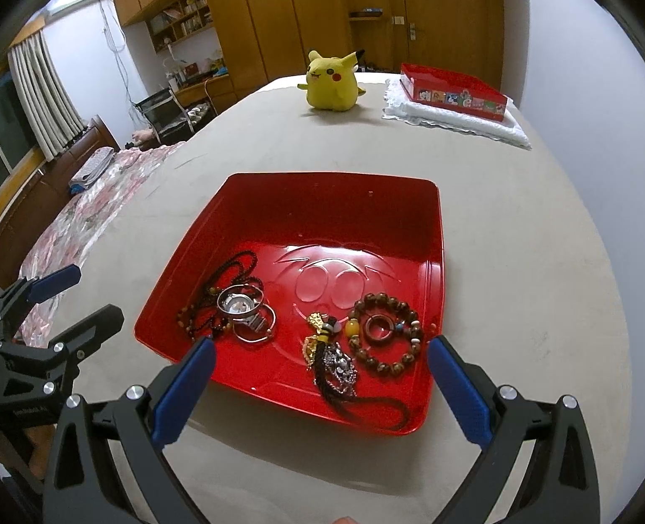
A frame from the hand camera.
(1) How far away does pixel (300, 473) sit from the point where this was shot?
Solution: ~15.6 cm.
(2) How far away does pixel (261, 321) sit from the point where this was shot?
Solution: ~23.9 cm.
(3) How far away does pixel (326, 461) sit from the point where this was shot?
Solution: ~16.1 cm.
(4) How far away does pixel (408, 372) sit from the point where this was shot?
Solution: ~19.7 cm.
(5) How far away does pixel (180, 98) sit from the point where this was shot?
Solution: ~194.1 cm.
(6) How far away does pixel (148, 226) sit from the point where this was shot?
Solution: ~38.4 cm.
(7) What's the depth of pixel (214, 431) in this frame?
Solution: ~18.4 cm.
